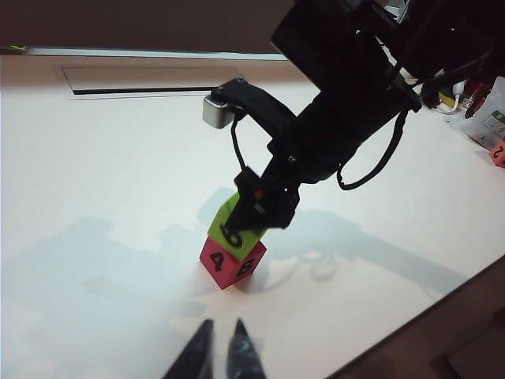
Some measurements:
What's the straight-line gap from fingertip to the pink block @ 228,264? [meters] Answer in a sentence. -> Distance is 0.304 m.
What's the straight-line gap from fingertip to the green block @ 233,229? [meters] Answer in a sentence. -> Distance is 0.275 m.
